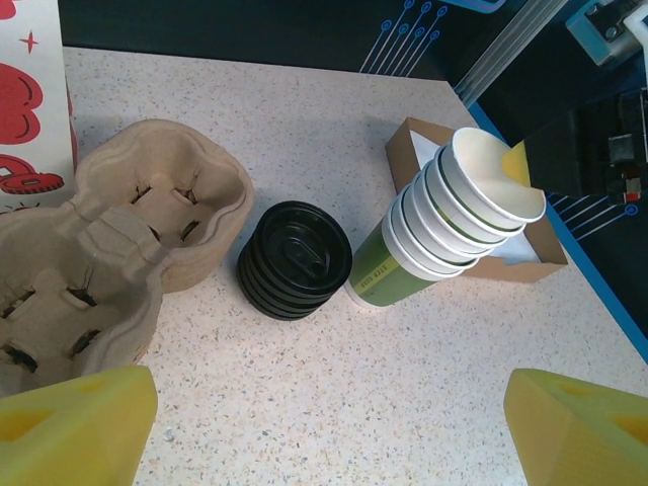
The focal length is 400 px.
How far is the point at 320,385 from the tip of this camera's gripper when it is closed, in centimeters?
27.8

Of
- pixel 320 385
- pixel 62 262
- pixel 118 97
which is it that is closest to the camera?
pixel 62 262

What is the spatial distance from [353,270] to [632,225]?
51.9 centimetres

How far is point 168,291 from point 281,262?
90mm

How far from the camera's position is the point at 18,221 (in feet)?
0.718

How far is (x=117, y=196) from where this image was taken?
28.1cm

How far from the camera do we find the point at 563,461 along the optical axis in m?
0.071

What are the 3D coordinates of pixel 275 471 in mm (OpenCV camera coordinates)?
(-37, 178, 304)

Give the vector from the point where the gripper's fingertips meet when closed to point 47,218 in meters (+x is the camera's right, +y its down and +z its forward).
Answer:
(-0.163, -0.048, 0.135)

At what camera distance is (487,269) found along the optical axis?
499 millimetres

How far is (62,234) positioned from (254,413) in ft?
0.640

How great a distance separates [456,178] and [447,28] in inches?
19.98

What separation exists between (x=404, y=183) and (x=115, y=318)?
383 millimetres

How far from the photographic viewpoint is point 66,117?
0.240m

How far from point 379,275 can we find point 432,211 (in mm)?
93

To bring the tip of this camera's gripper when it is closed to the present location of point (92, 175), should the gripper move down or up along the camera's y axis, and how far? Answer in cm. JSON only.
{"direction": "up", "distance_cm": 7.8}

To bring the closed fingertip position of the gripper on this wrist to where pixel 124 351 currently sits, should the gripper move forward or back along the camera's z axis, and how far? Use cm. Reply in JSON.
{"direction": "forward", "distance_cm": 11.9}

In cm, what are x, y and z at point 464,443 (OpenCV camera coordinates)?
(13.9, 19.9, 38.6)

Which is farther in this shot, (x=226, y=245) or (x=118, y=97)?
(x=118, y=97)

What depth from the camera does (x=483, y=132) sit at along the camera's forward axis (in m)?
0.306

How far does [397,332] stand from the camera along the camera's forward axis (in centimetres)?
42.0

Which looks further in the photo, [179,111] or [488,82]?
[488,82]

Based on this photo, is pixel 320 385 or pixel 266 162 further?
pixel 266 162

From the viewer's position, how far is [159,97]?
44.7cm

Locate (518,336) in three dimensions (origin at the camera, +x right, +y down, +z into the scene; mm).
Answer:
(247, 119, 496)

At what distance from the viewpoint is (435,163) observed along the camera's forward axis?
0.965 ft

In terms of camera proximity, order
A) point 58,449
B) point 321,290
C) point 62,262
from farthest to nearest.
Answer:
point 321,290 > point 62,262 > point 58,449
